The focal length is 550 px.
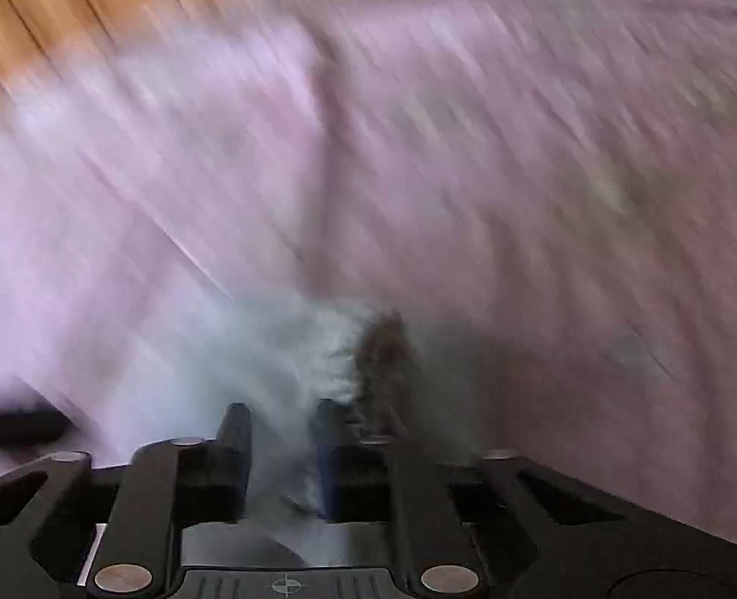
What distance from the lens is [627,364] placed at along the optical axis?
20.7 cm

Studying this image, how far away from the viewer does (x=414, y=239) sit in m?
0.278

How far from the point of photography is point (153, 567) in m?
0.057

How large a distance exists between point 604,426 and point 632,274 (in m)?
0.076

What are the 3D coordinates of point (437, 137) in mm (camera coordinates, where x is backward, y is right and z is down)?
(-323, 43, -97)

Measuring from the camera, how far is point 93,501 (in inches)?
3.02

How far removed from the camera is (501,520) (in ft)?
0.252

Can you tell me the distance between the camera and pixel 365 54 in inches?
15.34

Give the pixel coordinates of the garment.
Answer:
(273, 360)

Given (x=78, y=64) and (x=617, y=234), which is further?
(x=78, y=64)

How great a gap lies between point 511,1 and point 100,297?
13.86 inches

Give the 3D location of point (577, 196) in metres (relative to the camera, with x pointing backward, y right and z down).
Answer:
(-0.268, 0.109, -0.053)

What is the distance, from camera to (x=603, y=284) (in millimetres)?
233

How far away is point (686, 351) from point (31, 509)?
227mm

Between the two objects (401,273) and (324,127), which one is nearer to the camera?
(401,273)

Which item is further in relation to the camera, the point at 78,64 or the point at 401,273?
the point at 78,64

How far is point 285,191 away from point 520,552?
285 millimetres

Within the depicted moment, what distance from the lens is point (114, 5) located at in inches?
16.14
